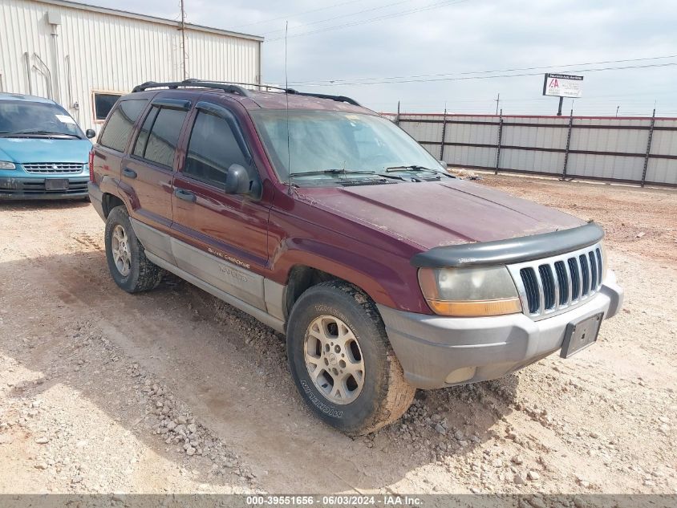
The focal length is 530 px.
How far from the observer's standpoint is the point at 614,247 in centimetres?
806

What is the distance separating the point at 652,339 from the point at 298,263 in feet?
11.0

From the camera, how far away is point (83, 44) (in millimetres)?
15743

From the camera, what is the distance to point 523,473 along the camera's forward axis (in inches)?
113

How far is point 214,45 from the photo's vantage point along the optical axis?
1904cm

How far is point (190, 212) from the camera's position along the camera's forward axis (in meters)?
4.08

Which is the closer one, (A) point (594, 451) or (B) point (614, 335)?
(A) point (594, 451)

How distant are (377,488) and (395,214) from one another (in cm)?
146

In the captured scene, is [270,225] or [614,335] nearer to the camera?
[270,225]

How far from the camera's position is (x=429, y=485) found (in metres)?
2.76

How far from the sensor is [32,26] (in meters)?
14.7

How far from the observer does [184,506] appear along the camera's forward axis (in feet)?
8.37

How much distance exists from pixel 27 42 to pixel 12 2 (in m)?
1.03

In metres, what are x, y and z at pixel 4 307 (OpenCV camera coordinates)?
(-2.99, 0.48, 4.78)

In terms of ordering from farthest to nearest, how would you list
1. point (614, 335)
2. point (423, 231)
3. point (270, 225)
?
point (614, 335) → point (270, 225) → point (423, 231)

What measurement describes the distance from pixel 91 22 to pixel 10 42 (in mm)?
2428

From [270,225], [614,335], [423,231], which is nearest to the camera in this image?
[423,231]

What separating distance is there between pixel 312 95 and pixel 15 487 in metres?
3.61

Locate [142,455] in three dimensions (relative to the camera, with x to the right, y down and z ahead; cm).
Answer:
(-106, 109, 290)

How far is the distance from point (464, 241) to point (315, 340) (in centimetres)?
111

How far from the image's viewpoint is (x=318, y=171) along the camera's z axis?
142 inches

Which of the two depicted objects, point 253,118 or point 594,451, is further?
point 253,118

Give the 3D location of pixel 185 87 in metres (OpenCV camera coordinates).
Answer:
(-1.41, -1.54, 4.92)
